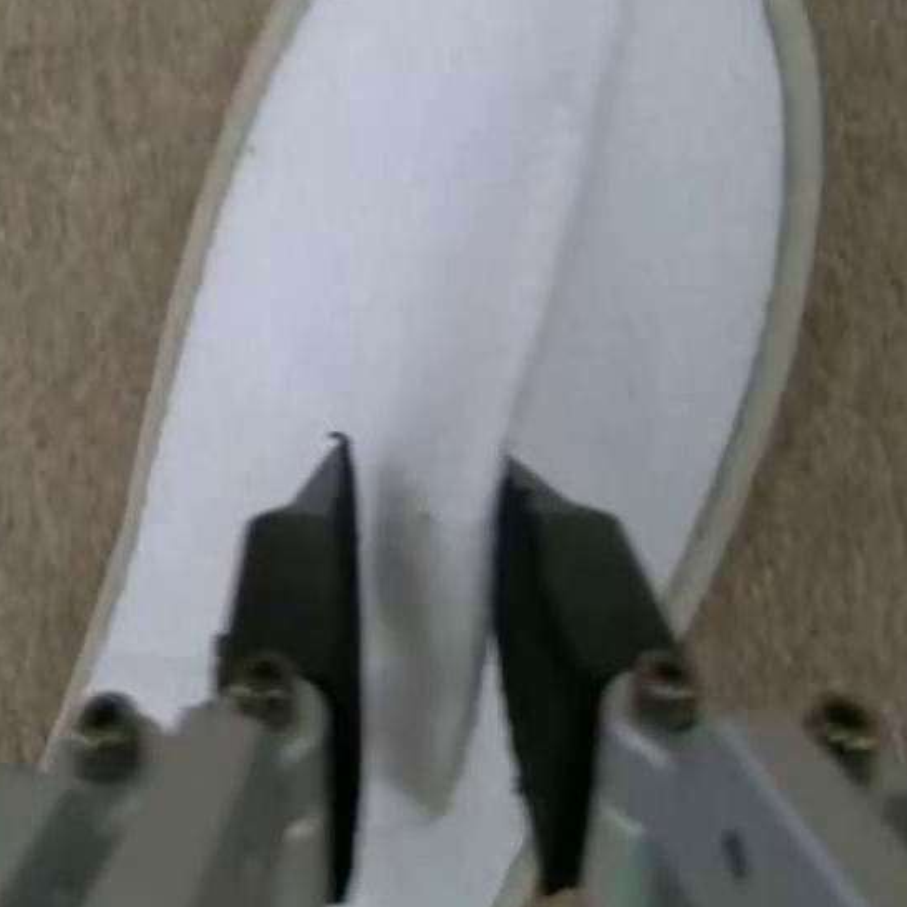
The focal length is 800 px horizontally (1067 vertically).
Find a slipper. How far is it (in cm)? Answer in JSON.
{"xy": [508, 214], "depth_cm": 13.7}
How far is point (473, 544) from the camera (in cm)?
12.7
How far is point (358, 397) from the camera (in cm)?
14.7
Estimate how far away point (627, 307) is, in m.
0.146
